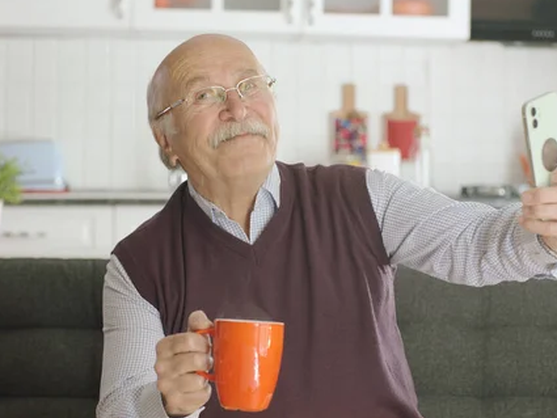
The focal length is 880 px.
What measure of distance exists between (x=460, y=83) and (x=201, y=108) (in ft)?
9.92

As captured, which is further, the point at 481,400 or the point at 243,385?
the point at 481,400

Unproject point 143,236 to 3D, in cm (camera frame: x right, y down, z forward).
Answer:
(-23, 5, 147)

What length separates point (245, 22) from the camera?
154 inches

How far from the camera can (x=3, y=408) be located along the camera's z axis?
1.70 m

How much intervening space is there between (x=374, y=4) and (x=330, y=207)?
267 centimetres

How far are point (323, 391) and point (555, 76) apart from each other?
3365 millimetres

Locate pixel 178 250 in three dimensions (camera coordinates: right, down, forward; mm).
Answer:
(-163, 69, 1446)

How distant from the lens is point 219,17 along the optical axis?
153 inches

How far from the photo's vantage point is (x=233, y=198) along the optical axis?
1479 millimetres

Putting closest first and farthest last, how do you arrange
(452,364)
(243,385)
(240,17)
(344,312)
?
(243,385)
(344,312)
(452,364)
(240,17)

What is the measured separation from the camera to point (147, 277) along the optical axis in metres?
1.42

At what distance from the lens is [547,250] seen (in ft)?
3.97

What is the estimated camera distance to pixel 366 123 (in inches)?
167

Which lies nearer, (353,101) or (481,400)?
(481,400)

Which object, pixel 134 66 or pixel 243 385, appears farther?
pixel 134 66

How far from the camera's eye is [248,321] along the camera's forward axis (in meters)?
1.02

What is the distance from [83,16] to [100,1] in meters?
0.10

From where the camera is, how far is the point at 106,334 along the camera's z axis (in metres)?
1.39

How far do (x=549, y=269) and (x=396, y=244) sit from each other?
0.28m

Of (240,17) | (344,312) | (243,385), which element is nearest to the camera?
(243,385)

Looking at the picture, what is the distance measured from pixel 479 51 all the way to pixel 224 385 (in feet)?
11.7

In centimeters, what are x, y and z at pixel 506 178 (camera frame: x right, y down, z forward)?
(112, -15, 431)
